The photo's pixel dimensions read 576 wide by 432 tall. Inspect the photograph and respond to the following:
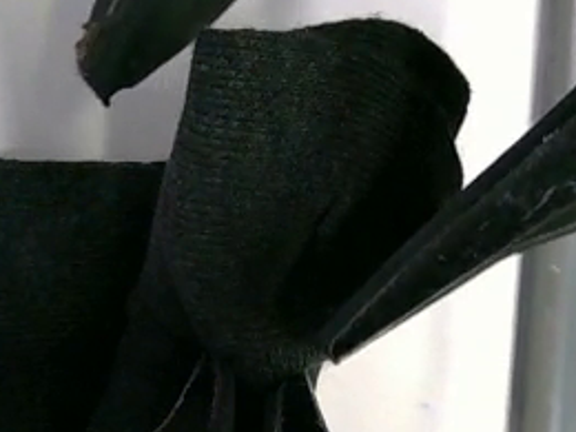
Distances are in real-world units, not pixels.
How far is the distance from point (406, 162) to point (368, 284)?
19 mm

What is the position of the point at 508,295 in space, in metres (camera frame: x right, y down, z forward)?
(0.059, 0.021, 0.230)

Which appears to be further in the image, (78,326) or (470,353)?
(470,353)

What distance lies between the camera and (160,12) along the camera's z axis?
0.125 metres

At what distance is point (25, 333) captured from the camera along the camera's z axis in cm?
14.7

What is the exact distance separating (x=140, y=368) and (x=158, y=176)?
0.119 feet

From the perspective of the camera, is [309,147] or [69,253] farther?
[69,253]

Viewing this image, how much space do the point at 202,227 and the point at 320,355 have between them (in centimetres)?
2.7

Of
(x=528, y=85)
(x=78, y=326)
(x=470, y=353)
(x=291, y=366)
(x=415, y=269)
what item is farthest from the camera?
(x=528, y=85)

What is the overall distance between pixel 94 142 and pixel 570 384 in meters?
0.151

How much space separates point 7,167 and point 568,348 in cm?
16.4

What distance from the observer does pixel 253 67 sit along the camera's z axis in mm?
114

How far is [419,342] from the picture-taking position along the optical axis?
20.9cm

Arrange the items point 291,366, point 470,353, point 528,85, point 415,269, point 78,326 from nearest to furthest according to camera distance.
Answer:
1. point 415,269
2. point 291,366
3. point 78,326
4. point 470,353
5. point 528,85

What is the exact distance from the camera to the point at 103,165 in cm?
15.8

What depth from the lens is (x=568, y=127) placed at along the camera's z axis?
0.092 metres

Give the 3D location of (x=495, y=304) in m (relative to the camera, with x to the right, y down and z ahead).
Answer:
(0.055, 0.023, 0.227)

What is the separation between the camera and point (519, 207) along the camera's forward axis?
9.8 centimetres

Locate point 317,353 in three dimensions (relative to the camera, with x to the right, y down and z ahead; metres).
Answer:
(0.005, 0.021, 0.130)

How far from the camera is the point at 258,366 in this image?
12.9 cm

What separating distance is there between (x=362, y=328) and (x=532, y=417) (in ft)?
0.428

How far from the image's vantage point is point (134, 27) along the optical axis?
0.122 metres

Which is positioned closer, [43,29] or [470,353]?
[43,29]
